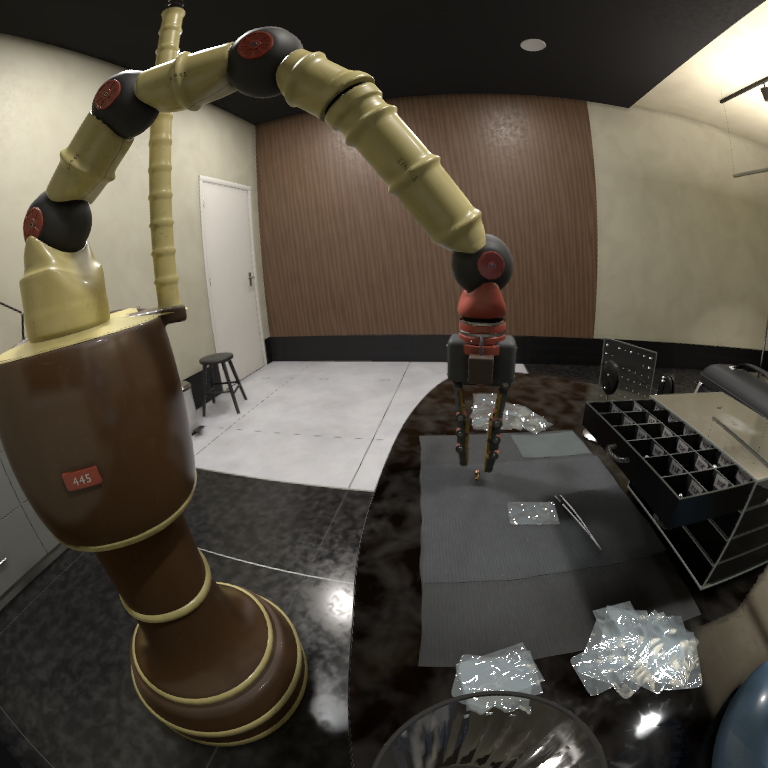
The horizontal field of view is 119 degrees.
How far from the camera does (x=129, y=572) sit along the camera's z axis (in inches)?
20.60

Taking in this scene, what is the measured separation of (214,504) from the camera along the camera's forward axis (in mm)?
1686

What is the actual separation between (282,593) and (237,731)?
609 mm

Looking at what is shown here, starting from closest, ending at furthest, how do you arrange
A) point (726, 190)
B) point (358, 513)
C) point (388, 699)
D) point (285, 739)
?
point (388, 699), point (285, 739), point (358, 513), point (726, 190)

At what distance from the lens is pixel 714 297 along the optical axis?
292.2 cm

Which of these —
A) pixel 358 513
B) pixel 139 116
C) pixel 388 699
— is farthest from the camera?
pixel 358 513

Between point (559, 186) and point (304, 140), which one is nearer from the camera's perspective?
point (559, 186)

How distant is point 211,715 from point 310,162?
167.21 inches

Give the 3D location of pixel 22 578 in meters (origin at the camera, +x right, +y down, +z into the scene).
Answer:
(-1.633, 0.878, 0.923)

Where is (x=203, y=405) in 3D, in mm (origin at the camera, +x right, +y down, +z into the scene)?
(-1457, 174, 2744)

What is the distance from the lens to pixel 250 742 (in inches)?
24.14

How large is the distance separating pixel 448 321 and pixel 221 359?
2.219 meters

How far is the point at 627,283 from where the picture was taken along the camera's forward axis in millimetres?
3163

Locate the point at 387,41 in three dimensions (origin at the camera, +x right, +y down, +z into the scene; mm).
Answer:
(26, -2535, 1909)

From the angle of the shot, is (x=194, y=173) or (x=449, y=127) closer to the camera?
(x=194, y=173)

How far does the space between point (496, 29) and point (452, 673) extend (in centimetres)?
317.0

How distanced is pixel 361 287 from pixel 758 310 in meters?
4.884

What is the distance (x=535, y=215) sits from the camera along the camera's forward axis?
315.7 cm

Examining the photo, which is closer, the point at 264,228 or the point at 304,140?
the point at 304,140

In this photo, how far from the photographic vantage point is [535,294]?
3422mm

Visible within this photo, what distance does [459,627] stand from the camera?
1.007 feet

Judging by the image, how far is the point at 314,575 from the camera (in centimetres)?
126.6

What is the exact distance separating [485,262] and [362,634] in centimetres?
43.2
